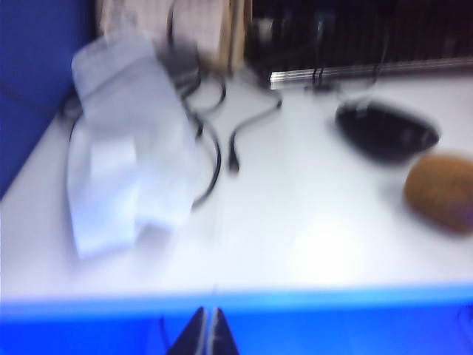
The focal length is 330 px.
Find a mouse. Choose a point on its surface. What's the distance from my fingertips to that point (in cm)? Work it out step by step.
Where the fingertips would meet: pixel (209, 312), depth ~ 9.5 cm
Mouse: pixel (389, 133), depth ~ 31.7 cm
Forward = object depth - fingertip depth = 31.7 - 9.5 = 22.2 cm
Right of the fingertips ~ 14.7 cm
Down from the fingertips ~ -8.0 cm
Total distance = sqrt(forward**2 + right**2 + down**2) = sqrt(22.2**2 + 14.7**2 + (-8.0)**2) = 27.8 cm
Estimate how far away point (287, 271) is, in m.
0.234
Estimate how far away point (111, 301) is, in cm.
21.1
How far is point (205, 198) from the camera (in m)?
0.285
